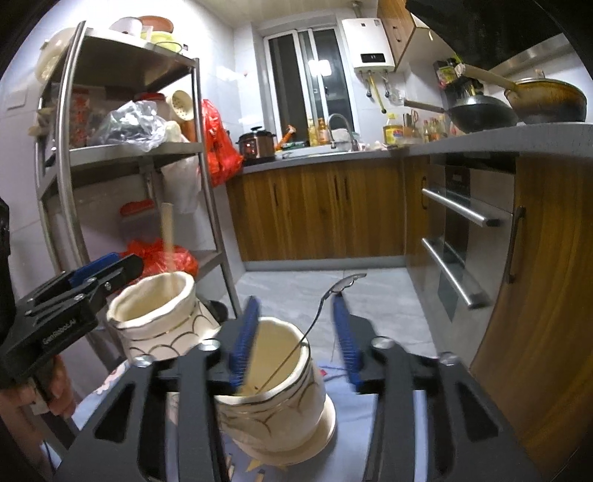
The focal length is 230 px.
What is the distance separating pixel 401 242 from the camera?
139.7cm

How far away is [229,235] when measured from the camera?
1608 mm

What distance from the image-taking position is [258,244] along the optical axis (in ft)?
5.42

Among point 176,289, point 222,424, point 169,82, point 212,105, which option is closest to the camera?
point 222,424

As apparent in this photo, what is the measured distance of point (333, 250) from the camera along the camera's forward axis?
1533 mm

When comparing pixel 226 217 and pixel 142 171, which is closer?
pixel 142 171

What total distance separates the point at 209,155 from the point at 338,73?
4.836 ft

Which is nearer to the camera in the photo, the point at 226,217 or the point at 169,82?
the point at 169,82

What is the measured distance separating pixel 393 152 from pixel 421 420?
1341 millimetres

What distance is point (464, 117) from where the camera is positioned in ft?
2.05

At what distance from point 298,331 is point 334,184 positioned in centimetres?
132.0

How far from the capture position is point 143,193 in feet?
2.77

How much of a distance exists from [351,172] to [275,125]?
42.75 inches

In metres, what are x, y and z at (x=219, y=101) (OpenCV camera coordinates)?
(-0.601, -1.112, 1.447)

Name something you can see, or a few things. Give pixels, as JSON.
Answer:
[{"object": "spoon", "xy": [341, 285]}, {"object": "chopstick", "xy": [168, 245]}]

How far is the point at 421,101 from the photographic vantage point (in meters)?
1.28

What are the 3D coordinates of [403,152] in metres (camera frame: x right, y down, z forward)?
(0.583, -0.504, 1.080)

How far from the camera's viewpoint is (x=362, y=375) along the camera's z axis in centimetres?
6.8
